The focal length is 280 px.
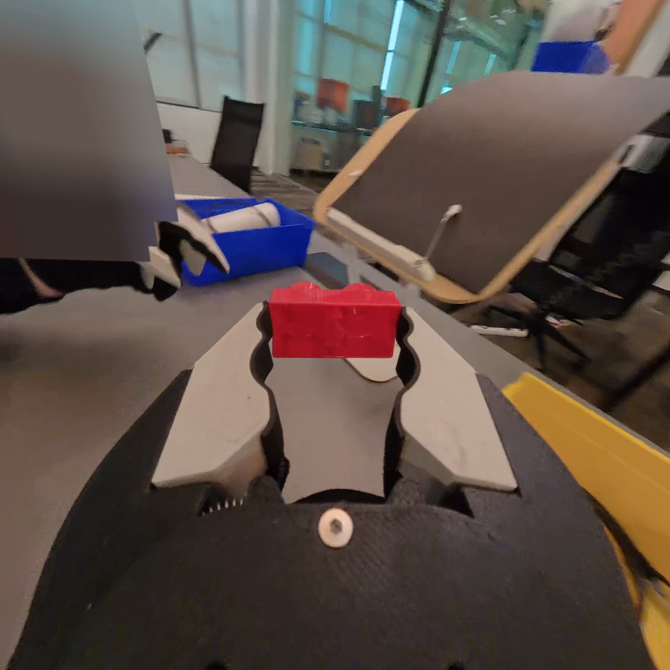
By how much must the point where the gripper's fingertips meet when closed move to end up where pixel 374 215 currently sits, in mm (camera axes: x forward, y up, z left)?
(250, 156, -57)

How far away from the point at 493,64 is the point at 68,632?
6236 millimetres

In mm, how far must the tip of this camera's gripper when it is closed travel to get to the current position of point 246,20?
5902

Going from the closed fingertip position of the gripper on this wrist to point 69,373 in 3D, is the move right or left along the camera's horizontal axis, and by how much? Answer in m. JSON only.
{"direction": "left", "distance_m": 0.324}

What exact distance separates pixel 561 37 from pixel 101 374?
1851mm

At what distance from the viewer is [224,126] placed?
1.651 metres

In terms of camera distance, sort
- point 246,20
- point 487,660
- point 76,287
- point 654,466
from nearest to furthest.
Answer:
point 487,660
point 654,466
point 76,287
point 246,20

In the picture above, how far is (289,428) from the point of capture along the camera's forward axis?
32.9 cm

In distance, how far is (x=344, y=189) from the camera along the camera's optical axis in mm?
461

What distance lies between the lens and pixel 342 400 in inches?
14.73

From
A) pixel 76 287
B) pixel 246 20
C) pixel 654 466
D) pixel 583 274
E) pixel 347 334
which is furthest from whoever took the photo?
pixel 246 20

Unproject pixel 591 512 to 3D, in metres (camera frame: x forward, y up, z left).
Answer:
(0.056, -0.035, -0.051)

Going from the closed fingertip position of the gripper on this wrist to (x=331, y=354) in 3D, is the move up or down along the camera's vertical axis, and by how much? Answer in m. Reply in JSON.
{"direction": "down", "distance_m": 0.025}

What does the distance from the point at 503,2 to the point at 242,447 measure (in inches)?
240.48

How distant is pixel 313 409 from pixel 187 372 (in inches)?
11.04

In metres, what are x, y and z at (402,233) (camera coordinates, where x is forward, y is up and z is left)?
(0.366, 0.132, -0.088)

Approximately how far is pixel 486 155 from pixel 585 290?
1518 millimetres

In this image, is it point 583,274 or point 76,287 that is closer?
point 76,287

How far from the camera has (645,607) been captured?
0.233m

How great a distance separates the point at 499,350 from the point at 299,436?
410 millimetres

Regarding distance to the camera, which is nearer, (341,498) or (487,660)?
(487,660)

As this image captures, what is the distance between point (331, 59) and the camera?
4505 millimetres

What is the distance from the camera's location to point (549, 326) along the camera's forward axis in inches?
65.28

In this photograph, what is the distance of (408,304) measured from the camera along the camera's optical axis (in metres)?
0.609

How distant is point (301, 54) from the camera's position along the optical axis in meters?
4.252

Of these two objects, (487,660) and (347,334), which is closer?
(487,660)

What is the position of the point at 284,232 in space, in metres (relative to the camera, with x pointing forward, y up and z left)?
(0.585, 0.213, 0.105)
